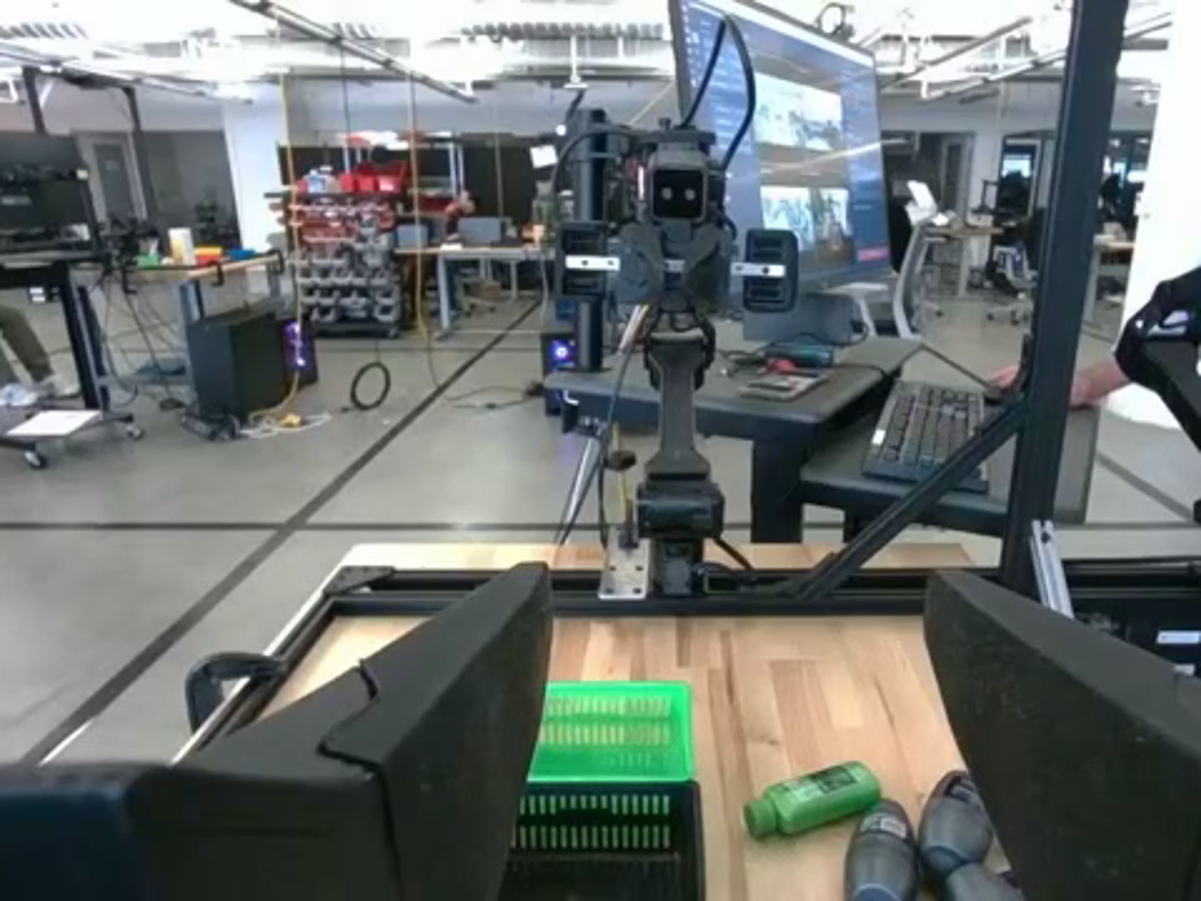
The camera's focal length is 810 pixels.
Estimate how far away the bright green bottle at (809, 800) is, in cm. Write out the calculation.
Real span ~ 9.5 cm
Endpoints: (747, 821), (875, 779)
Span in pixels = sqrt((875 - 747)**2 + (821 - 779)**2) = 135 px
Distance from the camera = focal length * real span / span in pixels = 810 * 9.5 / 135 = 57.0 cm
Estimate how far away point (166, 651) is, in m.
2.226
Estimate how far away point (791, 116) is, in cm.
118.4
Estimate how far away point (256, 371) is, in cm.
407.1
